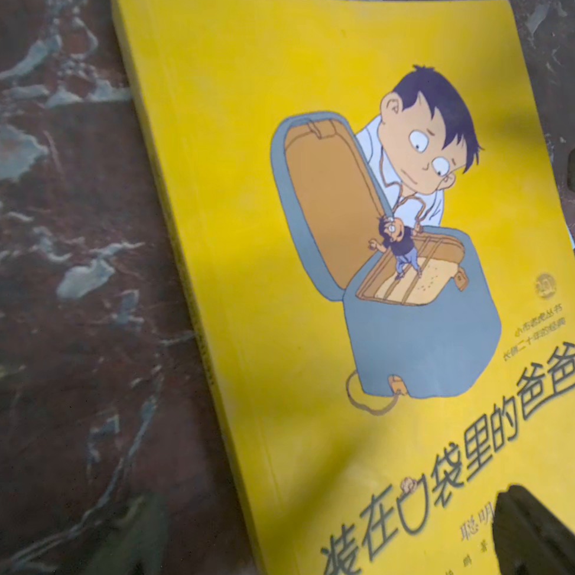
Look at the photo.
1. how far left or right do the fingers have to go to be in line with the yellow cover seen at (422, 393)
3.1 cm right.
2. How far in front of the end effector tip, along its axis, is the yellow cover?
Approximately 3.9 cm.
